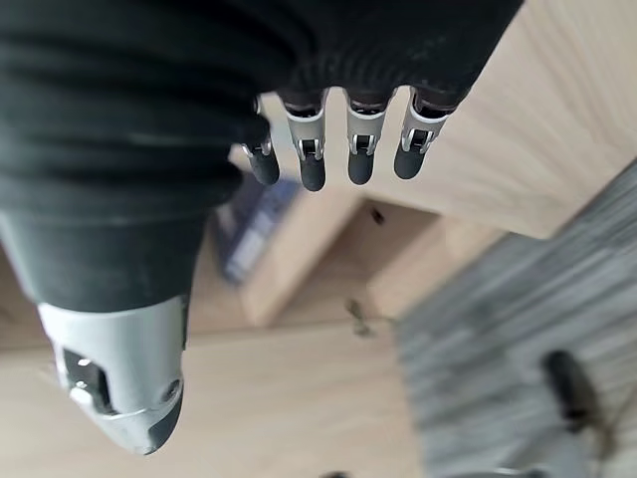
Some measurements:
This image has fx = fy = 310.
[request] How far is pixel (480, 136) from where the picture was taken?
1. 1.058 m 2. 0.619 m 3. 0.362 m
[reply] 3. 0.362 m
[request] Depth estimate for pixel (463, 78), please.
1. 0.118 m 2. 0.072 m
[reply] 2. 0.072 m
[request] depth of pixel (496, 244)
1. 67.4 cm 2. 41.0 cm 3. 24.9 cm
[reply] 1. 67.4 cm
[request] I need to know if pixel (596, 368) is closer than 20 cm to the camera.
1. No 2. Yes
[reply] 1. No
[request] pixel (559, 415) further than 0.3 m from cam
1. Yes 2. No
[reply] 1. Yes
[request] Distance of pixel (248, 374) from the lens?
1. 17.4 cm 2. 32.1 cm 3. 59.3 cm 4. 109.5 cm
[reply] 3. 59.3 cm
